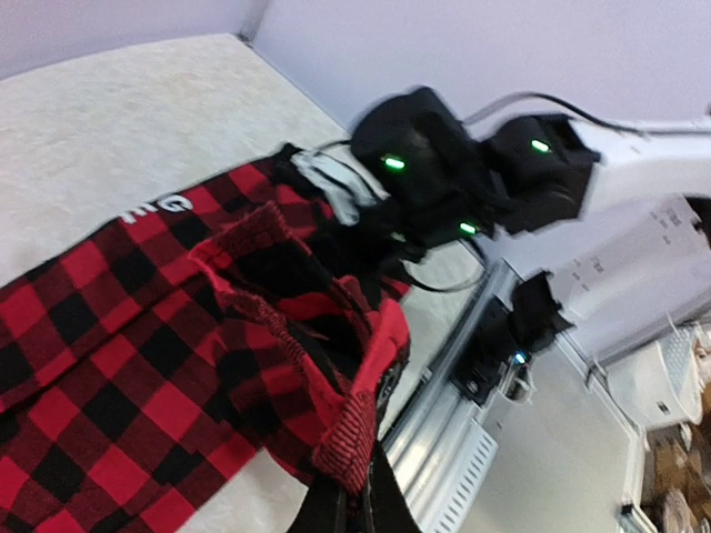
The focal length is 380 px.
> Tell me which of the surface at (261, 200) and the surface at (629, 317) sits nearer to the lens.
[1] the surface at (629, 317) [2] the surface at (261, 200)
2
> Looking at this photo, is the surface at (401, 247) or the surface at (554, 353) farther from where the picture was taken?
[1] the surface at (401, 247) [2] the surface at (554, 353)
2
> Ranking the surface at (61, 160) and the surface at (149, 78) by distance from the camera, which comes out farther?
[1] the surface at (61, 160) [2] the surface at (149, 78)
2
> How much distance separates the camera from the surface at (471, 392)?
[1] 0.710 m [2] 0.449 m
2
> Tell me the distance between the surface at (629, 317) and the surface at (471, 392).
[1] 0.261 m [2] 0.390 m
2
